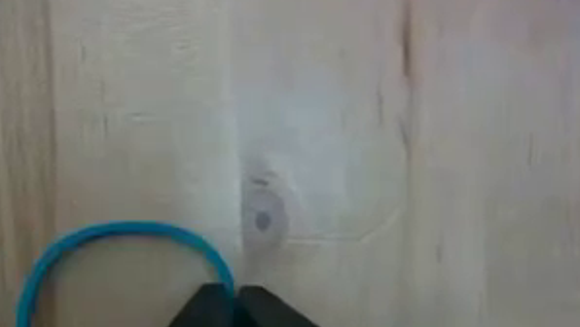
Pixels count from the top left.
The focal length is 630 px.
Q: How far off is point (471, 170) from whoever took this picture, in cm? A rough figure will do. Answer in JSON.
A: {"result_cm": 11}
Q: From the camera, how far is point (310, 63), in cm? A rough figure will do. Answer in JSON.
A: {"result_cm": 11}
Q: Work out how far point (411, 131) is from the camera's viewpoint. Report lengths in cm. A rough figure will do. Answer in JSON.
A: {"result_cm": 11}
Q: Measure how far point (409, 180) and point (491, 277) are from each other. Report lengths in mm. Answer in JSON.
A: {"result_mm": 22}
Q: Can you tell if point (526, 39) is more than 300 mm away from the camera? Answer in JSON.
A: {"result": false}
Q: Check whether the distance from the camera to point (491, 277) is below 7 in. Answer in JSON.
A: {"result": true}
